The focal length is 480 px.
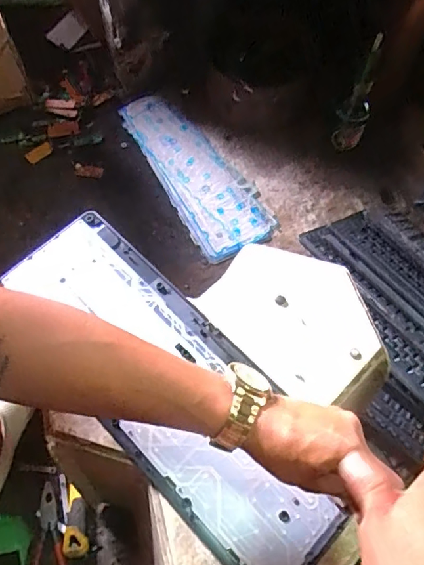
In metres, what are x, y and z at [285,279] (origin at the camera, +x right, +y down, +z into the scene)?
(0.089, -0.004, 0.591)

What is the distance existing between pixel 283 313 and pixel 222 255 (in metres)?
0.307

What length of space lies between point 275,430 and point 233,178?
632mm

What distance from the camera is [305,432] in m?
0.385

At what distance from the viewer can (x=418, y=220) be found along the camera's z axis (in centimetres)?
88.4

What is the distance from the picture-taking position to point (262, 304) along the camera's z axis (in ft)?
1.904

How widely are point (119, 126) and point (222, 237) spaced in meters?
0.327

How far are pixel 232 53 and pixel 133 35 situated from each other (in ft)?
0.686

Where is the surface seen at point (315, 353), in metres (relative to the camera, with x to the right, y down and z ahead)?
(0.117, 0.080, 0.556)

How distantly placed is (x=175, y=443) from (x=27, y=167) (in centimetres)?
64.3

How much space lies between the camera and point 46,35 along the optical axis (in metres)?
0.976

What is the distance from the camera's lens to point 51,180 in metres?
0.900

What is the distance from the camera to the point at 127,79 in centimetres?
94.2

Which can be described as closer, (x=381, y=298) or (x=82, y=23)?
(x=381, y=298)

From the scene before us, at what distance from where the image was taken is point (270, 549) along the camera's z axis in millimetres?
457

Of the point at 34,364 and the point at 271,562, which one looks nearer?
the point at 34,364

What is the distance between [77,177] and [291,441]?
704 millimetres

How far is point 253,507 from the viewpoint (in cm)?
47.1

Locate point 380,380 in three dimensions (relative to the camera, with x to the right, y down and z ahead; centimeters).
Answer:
(19.7, 11.4, 58.2)

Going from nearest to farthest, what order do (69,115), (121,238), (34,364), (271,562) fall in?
(34,364), (271,562), (121,238), (69,115)

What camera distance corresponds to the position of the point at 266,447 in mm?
387

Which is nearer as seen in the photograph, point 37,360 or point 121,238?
point 37,360

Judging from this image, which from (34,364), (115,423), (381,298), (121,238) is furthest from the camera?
(381,298)
